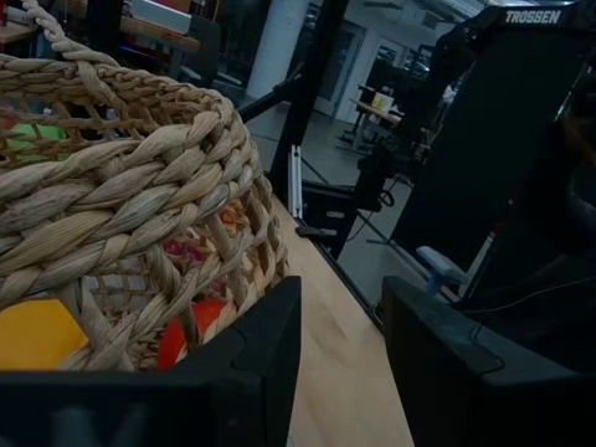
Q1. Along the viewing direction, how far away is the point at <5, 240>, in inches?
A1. 3.8 in

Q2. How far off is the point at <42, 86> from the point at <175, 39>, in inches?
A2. 85.5 in

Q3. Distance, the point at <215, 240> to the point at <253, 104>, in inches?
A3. 25.4 in

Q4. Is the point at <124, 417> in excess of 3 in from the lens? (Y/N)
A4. N

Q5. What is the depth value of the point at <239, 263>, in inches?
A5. 6.0 in

